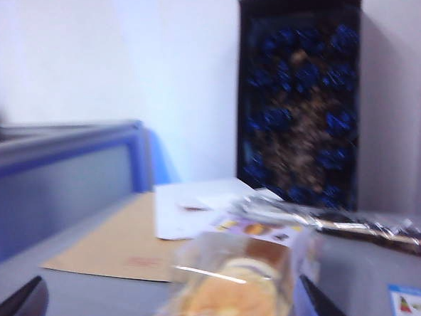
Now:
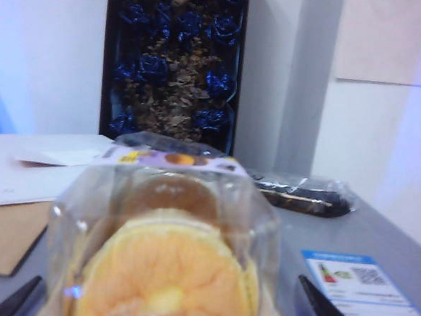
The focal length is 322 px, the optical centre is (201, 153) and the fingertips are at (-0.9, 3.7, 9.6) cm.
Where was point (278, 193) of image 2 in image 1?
[382, 236]
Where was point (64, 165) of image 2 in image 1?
[211, 209]
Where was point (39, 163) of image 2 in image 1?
[196, 208]
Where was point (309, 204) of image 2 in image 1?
[410, 246]
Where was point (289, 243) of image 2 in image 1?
[381, 278]
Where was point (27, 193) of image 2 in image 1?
[191, 231]
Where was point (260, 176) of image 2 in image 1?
[364, 219]
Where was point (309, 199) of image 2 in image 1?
[411, 241]
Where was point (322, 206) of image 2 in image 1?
out of view
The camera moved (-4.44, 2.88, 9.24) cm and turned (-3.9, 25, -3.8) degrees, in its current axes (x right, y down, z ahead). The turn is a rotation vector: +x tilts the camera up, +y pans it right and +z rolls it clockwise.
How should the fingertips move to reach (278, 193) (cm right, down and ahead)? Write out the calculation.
Same point in image 1: (382, 236)
Lens distortion: small
Without the rotation = (382, 236) rotated by (3.9, -25, 3.8) degrees = (220, 210)
Shift in x = 220 - 278 = -58 px
Pixels from centre = 220 - 201 = 19 px
Depth = (focal length × move right - pixels from centre × move ahead) / shift = (322 × (-4.44) - 19 × 9.24) / (-58) = (-1429.68 - 175.56) / (-58) = -1605.24 / (-58) = 27.7 cm
Right of the camera = (x - centre x) × depth / focal length = (278 - 201) × 27.7 / 322 = 6.6 cm
Down from the camera = (y - centre y) × depth / focal length = (193 - 153) × 27.7 / 322 = 3.4 cm
Offset = (right, down, depth) - fingertips = (6.6, 3.4, 27.7) - (-0.9, 3.7, 9.6) = (7.5, -0.3, 18.1) cm
Between the fingers? no
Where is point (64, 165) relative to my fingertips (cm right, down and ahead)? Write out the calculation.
Same point in image 1: (211, 209)
Lens distortion: small
Without the rotation = (211, 209) rotated by (3.9, -25, 3.8) degrees = (60, 186)
Shift in y = 186 - 165 = 21 px
Pixels from centre = 186 - 153 = 33 px
Depth = (focal length × move down - pixels from centre × move ahead) / shift = (322 × 2.88 - 33 × 9.24) / 21 = (927.36 - 304.92) / 21 = 622.44 / 21 = 29.6 cm
Right of the camera = (x - centre x) × depth / focal length = (64 - 201) × 29.6 / 322 = -12.6 cm
Down from the camera = (y - centre y) × depth / focal length = (165 - 153) × 29.6 / 322 = 1.1 cm
Offset = (right, down, depth) - fingertips = (-12.6, 1.1, 29.6) - (-0.9, 3.7, 9.6) = (-11.7, -2.6, 20.0) cm
Between the fingers? no
